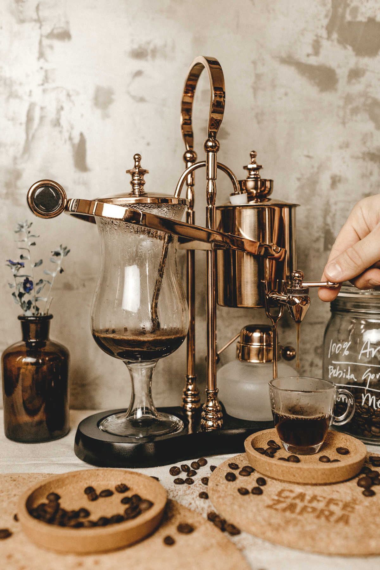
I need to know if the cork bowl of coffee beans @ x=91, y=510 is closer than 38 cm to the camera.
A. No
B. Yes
A
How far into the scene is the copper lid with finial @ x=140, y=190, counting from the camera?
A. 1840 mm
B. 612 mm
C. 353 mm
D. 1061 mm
B
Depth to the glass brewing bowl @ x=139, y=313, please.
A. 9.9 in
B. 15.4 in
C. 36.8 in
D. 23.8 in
D
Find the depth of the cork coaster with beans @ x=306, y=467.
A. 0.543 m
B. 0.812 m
A
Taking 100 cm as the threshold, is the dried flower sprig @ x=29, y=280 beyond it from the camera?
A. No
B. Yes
A
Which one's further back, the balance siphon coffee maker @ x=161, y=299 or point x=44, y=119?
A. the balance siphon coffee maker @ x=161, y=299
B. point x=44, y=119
B
